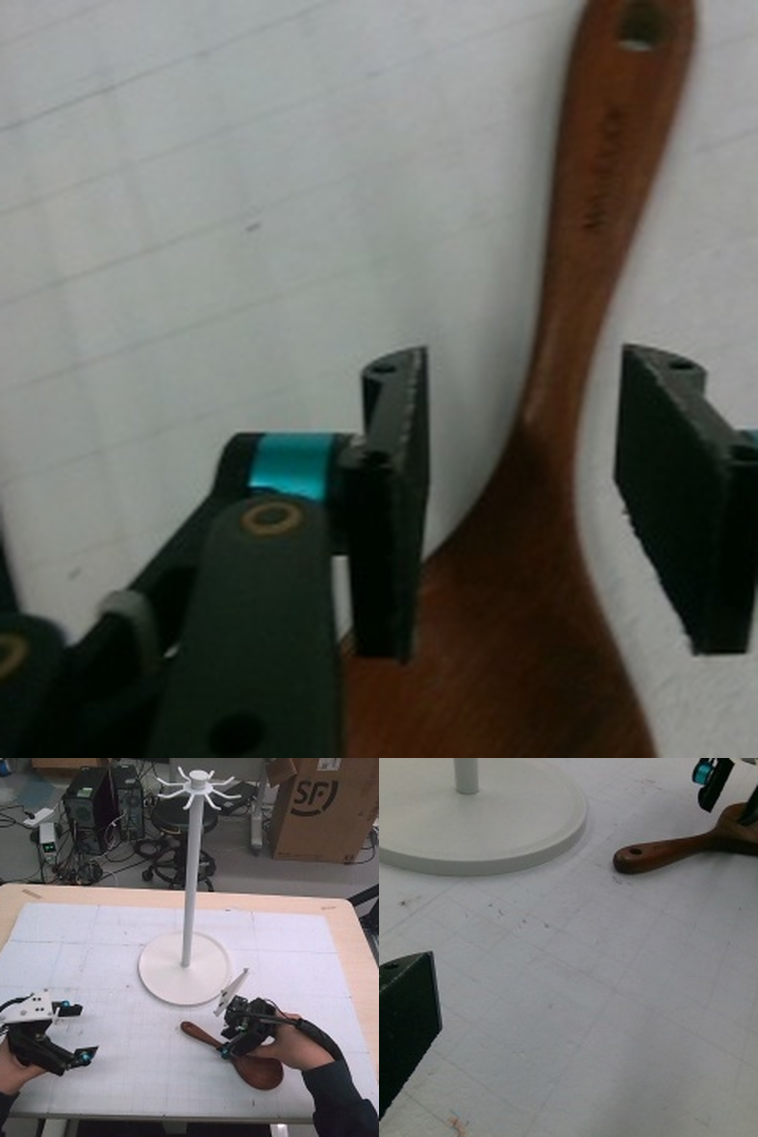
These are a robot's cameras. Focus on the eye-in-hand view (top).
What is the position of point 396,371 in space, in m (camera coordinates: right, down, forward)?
(0.003, -0.001, 0.092)

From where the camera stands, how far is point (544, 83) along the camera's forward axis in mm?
138

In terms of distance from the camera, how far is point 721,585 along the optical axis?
70 millimetres

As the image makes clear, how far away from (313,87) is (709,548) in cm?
12.3

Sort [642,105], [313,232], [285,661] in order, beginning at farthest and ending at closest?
[313,232] → [642,105] → [285,661]

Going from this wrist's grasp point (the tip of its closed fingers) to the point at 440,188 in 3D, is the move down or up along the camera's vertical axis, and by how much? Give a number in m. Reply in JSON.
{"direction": "up", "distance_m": 0.046}

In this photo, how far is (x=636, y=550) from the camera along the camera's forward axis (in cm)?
12.7

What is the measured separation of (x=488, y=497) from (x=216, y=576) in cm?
7.7

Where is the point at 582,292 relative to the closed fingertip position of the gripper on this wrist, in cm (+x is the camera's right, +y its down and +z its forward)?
(1.6, -2.2, 1.2)

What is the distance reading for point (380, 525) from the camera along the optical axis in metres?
0.07

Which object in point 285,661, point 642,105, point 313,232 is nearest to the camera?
point 285,661

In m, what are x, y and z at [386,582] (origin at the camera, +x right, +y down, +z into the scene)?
(0.001, 0.021, 0.073)

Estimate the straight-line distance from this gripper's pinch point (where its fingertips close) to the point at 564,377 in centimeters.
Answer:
2.0

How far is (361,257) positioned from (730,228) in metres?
0.07

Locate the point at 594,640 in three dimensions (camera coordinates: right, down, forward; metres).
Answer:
(0.041, 0.049, 0.125)

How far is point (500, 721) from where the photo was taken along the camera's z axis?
0.421 ft

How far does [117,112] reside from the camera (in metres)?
0.16

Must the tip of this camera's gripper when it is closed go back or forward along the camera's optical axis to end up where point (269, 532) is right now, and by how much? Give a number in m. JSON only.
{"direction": "back", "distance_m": 0.044}

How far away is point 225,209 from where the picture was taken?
15.2 centimetres

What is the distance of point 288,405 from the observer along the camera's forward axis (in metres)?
0.14

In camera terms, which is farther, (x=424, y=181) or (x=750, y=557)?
(x=424, y=181)

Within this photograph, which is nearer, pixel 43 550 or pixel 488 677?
pixel 488 677

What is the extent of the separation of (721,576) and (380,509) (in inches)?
1.46

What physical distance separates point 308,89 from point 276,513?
0.11 meters

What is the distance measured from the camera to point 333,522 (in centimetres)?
7.5

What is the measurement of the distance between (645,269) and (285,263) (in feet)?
0.24

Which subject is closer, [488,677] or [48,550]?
[488,677]
